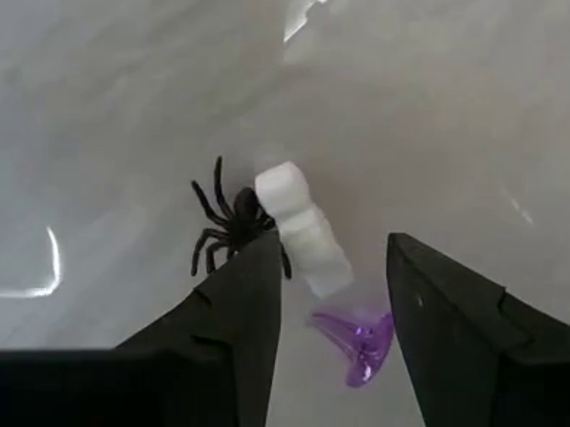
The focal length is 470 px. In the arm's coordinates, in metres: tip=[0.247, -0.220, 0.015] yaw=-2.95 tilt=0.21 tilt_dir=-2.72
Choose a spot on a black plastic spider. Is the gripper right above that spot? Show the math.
Black plastic spider: pixel (246, 222)
Spot straight below the gripper: (327, 237)
Error right in the picture ≈ -0.019 m
Error up in the picture ≈ 0.003 m
Picture right, in the arm's axes = (cos(yaw), sin(yaw)) = (cos(-2.95), sin(-2.95)) = (-0.982, -0.190)
Picture up, in the arm's axes = (-sin(yaw), cos(yaw)) = (0.190, -0.982)
Move = error right × picture right + error up × picture up = -0.019 × (-0.982, -0.190) + 0.003 × (0.190, -0.982) = (0.019, 0.001) m
Goal = tip + move = (0.247, -0.220) + (0.019, 0.001) = (0.266, -0.219) m
Length of the move = √(0.019² + 0.001²) = 0.019 m
Lined up (within 0.02 m)? 0.019 < 0.02, so yes
